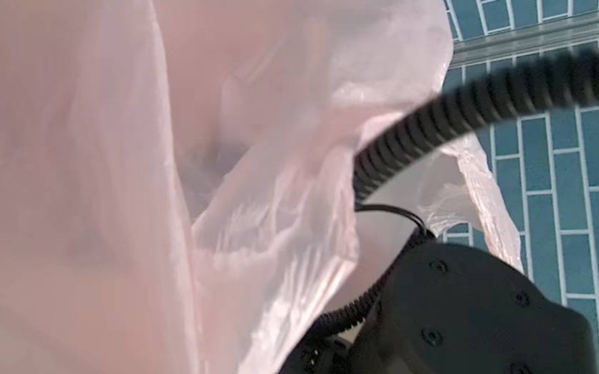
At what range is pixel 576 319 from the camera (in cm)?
15.9

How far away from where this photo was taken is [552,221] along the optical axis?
0.863 metres

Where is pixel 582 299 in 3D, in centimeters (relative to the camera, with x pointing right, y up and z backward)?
(42.1, -16.0, -81.9)

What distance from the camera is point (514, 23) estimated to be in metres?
0.924

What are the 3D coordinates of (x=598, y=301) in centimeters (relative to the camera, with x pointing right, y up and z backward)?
(43.9, -16.1, -81.1)

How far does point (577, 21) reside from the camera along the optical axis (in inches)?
35.68

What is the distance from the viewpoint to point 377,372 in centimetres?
14.9

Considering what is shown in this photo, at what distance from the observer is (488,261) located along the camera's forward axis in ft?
0.540

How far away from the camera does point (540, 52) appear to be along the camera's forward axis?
0.935 meters

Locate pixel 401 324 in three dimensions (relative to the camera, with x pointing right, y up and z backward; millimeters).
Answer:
(27, -36, -143)

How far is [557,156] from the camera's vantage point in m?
0.886

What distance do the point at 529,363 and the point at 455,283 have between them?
26mm

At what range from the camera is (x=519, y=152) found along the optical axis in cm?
91.0

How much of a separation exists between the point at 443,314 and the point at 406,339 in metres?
0.015
